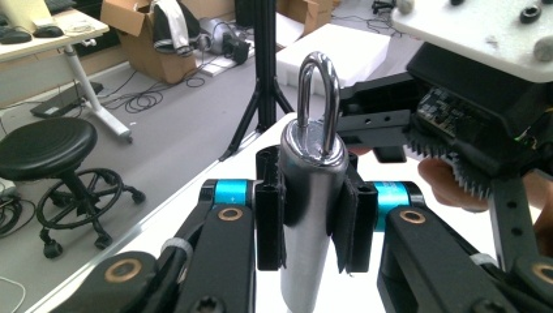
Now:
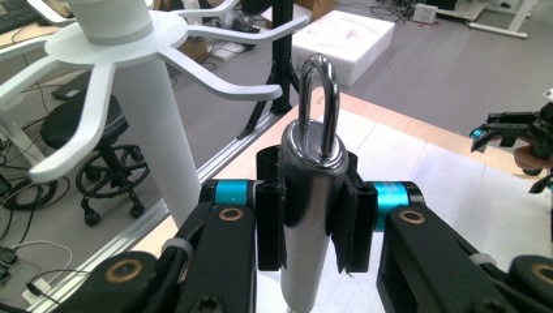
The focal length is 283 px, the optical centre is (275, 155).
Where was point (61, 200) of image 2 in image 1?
[22, 229]
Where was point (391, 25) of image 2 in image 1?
[387, 39]
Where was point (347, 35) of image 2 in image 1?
[340, 50]
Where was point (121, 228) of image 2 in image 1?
[86, 261]
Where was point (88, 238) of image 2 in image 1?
[46, 272]
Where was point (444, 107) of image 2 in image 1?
hidden
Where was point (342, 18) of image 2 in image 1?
[335, 32]
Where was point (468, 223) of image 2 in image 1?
hidden
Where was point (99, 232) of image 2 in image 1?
[60, 266]
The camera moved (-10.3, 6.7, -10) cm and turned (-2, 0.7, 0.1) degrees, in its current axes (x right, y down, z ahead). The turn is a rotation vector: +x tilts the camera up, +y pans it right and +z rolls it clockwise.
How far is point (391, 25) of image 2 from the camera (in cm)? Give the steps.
Same point in image 1: (387, 39)
Lens distortion: small
With the camera's turn undone = (387, 39) rotated by (2, -0.7, -0.1) degrees = (384, 28)
Disparity in x = 384 − 391 = -7 px, too small to triangulate
Depth ≈ 236.9 cm
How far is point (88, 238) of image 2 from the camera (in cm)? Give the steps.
Same point in image 1: (46, 272)
Lens distortion: small
With the camera's turn undone = (46, 272) rotated by (2, -0.7, -0.1) degrees = (44, 262)
Disparity in x = 44 − 88 = -44 px
Pixels from centre = 44 − 275 = -231 px
Depth = (focal length × move right − pixels from centre × move ahead) / disparity = (283 × (-10.3) − (-231) × (-10)) / (-44) = (-2914.9 − 2310) / (-44) = -5224.9 / (-44) = 118.7 cm
